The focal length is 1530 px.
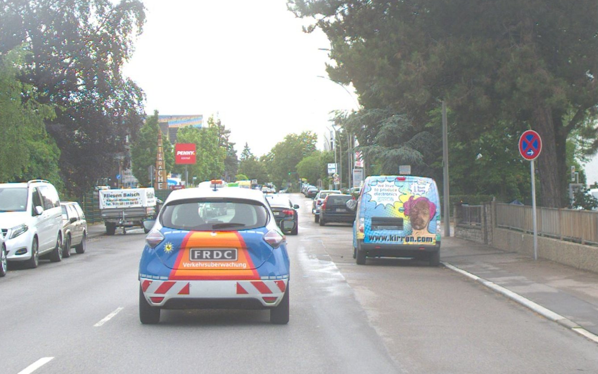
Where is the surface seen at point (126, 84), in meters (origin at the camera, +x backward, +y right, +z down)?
(-65.70, -7.44, -4.37)

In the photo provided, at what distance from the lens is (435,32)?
113 feet

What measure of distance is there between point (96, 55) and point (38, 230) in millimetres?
34228

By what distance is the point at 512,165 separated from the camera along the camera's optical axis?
6715 cm

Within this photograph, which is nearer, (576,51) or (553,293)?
(553,293)

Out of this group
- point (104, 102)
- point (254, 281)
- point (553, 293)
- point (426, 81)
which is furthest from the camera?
point (104, 102)

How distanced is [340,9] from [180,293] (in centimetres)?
2140

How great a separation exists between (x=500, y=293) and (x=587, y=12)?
58.2ft

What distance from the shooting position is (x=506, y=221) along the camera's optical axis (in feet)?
127

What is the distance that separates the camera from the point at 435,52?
34.2m

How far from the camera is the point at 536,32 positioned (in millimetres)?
36757

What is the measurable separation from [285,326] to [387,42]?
1874 centimetres

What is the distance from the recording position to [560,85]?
33488 mm

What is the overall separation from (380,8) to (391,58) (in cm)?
190

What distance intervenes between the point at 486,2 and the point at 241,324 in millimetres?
19114

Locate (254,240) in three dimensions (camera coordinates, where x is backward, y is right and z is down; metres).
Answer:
(-16.34, -0.48, 0.57)

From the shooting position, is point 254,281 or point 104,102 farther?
point 104,102

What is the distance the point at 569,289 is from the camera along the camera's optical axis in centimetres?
2252

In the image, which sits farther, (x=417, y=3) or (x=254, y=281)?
(x=417, y=3)

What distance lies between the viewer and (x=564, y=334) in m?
16.6

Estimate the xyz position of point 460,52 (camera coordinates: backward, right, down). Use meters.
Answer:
(-33.99, 3.58, -2.96)

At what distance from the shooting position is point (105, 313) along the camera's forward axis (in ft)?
61.6

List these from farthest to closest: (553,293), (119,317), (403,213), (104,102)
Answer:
(104,102) > (403,213) > (553,293) > (119,317)
